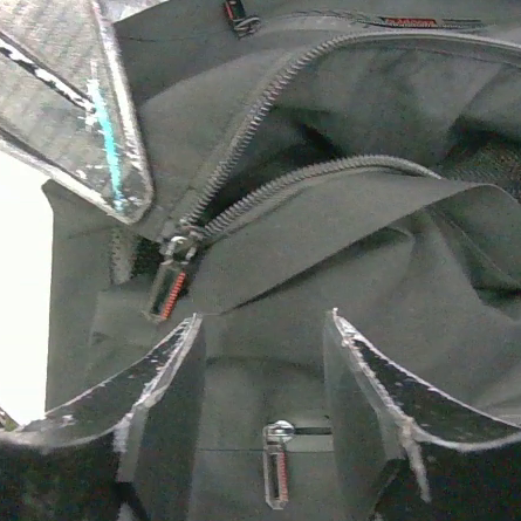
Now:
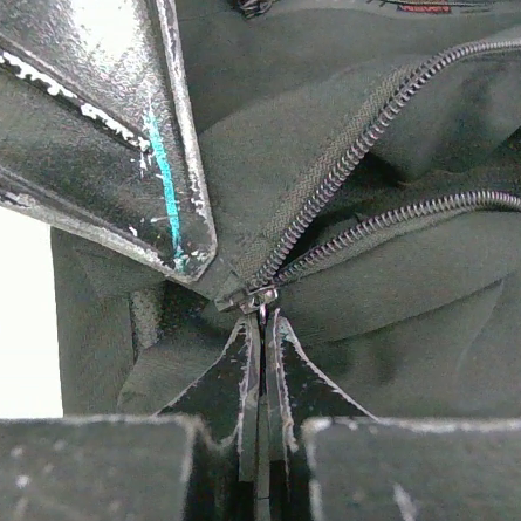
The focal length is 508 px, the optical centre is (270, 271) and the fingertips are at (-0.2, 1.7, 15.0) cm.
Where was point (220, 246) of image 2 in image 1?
[158, 196]
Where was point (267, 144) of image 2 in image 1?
[190, 113]
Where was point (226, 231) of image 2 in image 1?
[162, 183]
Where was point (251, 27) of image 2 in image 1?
[240, 43]
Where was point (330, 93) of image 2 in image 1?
[236, 72]
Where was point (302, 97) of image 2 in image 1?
[216, 77]
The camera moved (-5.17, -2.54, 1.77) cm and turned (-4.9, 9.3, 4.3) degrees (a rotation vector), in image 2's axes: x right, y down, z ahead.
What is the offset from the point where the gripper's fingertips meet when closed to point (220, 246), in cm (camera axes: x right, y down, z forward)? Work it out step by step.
Match in image 1: (158, 196)
Lens distortion: small
Corrected for the turn = (158, 196) rotated by (4.9, -9.3, -4.3) degrees = (57, 158)
Parallax in x = 57 − 220 = -163 px
Pixels from centre = 57 − 270 = -213 px
Depth = (focal length × move right − pixels from centre × move ahead) / parallax = (508 × (-5.17) − (-213) × 1.77) / (-163) = (-2626.36 − (-377.01)) / (-163) = -2249.35 / (-163) = 13.8 cm
Right of the camera = (x − centre x) × depth / focal length = (220 − 270) × 13.8 / 508 = -1.4 cm
Down from the camera = (y − centre y) × depth / focal length = (246 − 271) × 13.8 / 508 = -0.7 cm
Offset = (right, down, depth) − fingertips = (-1.4, -0.7, 13.8) − (-0.2, 1.7, 15.0) = (-1.2, -2.4, -1.2) cm
Between the fingers? no
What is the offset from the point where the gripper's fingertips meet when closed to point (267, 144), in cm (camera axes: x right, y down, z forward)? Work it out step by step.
Match in image 1: (190, 113)
Lens distortion: small
Corrected for the turn = (190, 113) rotated by (4.9, -9.3, -4.3) degrees = (84, 66)
Parallax in x = 84 − 267 = -183 px
Pixels from centre = 84 − 270 = -186 px
Depth = (focal length × move right − pixels from centre × move ahead) / parallax = (508 × (-5.17) − (-186) × 1.77) / (-183) = (-2626.36 − (-329.22)) / (-183) = -2297.14 / (-183) = 12.6 cm
Right of the camera = (x − centre x) × depth / focal length = (267 − 270) × 12.6 / 508 = -0.1 cm
Down from the camera = (y − centre y) × depth / focal length = (144 − 271) × 12.6 / 508 = -3.1 cm
Offset = (right, down, depth) − fingertips = (-0.1, -3.1, 12.6) − (-0.2, 1.7, 15.0) = (0.1, -4.8, -2.4) cm
Between the fingers? no
